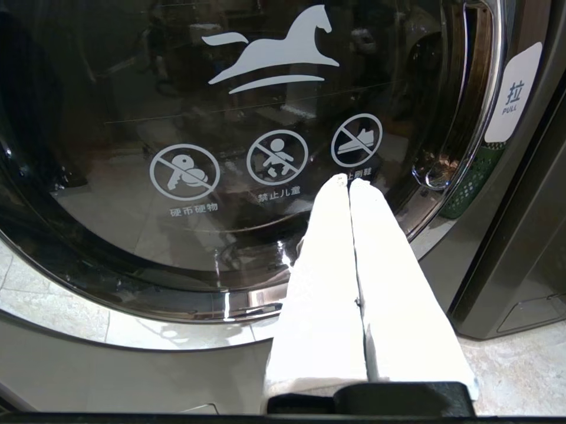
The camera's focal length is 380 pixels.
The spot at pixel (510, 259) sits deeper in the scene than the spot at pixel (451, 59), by 28.9 cm.
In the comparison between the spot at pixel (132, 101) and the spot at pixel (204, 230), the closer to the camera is the spot at pixel (132, 101).
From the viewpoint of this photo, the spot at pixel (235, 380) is 55.8 cm away.
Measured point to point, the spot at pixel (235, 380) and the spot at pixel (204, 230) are 30.3 cm apart.
